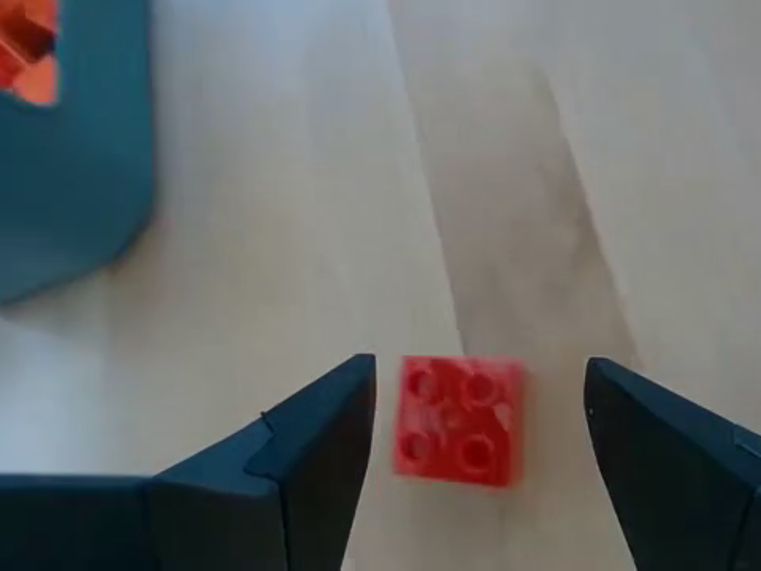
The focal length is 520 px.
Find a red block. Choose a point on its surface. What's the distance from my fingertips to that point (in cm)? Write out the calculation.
Where the fingertips would meet: pixel (484, 380), depth: about 11.0 cm
Red block: pixel (460, 390), depth: about 14.3 cm
Forward = object depth - fingertip depth = 14.3 - 11.0 = 3.3 cm
Right of the fingertips: about -0.3 cm
Down from the fingertips: about 0.9 cm
Total distance = sqrt(forward^2 + right^2 + down^2) = sqrt(3.3^2 + (-0.3)^2 + 0.9^2) = 3.4 cm
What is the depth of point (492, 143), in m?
0.180
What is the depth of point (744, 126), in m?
0.153
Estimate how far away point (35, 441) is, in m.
0.215
